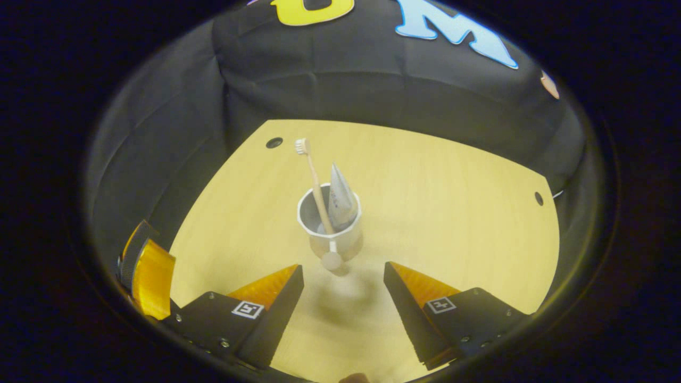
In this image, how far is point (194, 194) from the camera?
70.4 centimetres

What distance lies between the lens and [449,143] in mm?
408

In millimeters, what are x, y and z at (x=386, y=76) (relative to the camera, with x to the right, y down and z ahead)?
(137, -411, 382)

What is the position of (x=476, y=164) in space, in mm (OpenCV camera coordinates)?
(367, -98, 348)

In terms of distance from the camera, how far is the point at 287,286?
0.105m

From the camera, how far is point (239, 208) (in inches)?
12.53

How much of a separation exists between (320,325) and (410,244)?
0.203 meters

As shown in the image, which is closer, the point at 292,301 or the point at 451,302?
the point at 451,302

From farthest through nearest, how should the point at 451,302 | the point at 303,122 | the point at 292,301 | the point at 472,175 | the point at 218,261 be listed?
the point at 303,122 → the point at 472,175 → the point at 218,261 → the point at 292,301 → the point at 451,302

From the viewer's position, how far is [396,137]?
433 millimetres

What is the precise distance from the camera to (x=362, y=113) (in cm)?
53.1

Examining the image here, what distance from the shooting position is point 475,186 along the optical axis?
306 millimetres

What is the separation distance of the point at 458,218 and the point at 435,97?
1.303 ft

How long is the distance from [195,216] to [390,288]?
0.464 meters

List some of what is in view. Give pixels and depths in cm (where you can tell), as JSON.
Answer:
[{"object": "beige toothbrush", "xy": [314, 183]}, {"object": "white ceramic cup", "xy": [343, 241]}, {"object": "tabletop", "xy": [452, 213], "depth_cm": 27.6}]

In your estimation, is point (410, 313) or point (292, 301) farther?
point (292, 301)

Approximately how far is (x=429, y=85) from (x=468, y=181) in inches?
12.95

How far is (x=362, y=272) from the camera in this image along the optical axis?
0.754 feet
